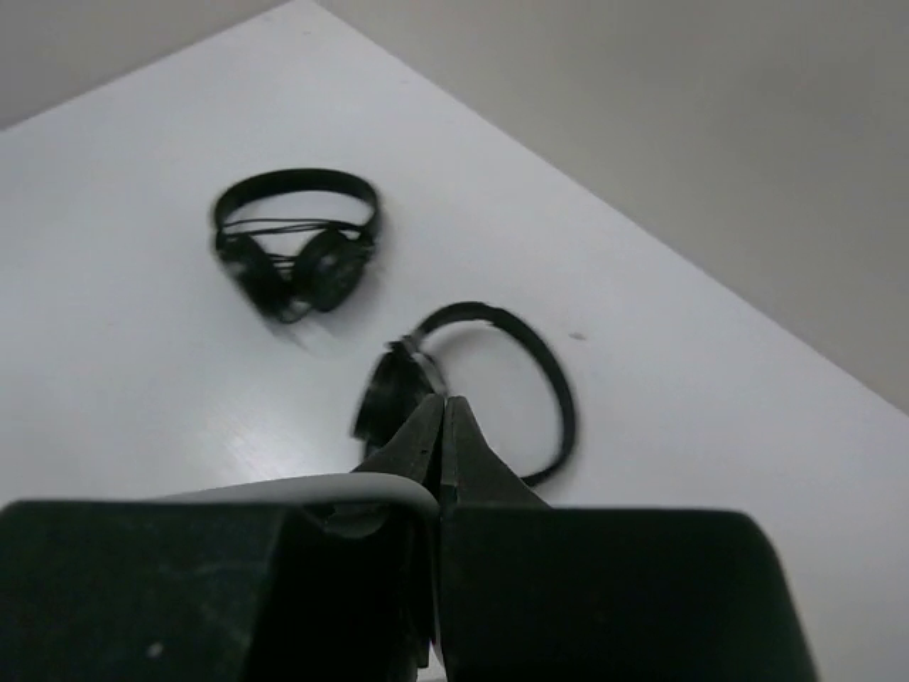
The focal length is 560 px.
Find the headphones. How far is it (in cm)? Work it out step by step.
Location: (286, 287)
Edge pixels: (215, 250), (375, 241)
Span in pixels = sqrt((375 - 215)^2 + (250 - 241)^2) = 160 px
Real span: about 13.0 cm
Distance = focal length * real span / span in pixels = 560 * 13.0 / 160 = 45.5 cm
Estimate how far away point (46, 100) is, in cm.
58.6
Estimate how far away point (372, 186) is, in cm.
51.7
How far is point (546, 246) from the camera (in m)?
0.533
